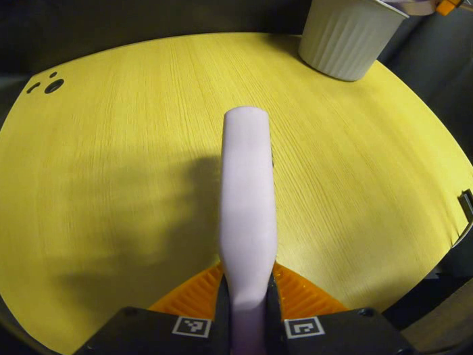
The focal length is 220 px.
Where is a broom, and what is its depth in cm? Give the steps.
Location: (247, 190)
Edges: (219, 251), (276, 251)
Apparent span = 276 − 219 = 57 px
Actual span ≈ 3.0 cm
Depth = focal length × actual span ÷ apparent span = 220 × 3.0 ÷ 57 = 11.6 cm
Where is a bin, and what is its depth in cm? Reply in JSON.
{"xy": [348, 30], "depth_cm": 29.0}
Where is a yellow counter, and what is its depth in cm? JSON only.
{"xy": [104, 176], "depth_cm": 22.0}
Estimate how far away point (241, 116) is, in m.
0.146
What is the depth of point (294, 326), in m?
0.065
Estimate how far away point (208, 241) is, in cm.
20.7
